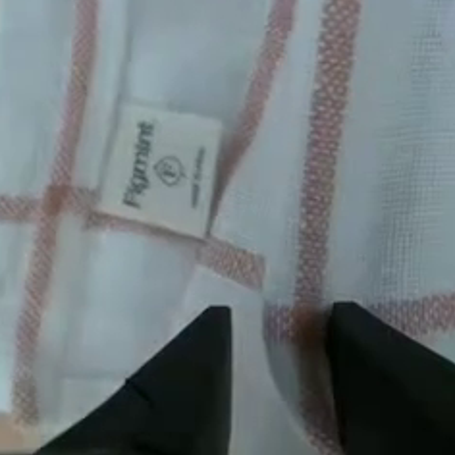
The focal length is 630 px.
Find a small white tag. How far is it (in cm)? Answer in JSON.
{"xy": [159, 184], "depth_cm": 13.3}
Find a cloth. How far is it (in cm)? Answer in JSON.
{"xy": [373, 18], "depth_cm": 10.9}
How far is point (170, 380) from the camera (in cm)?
7.5
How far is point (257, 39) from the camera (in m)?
0.131
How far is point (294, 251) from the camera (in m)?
0.110
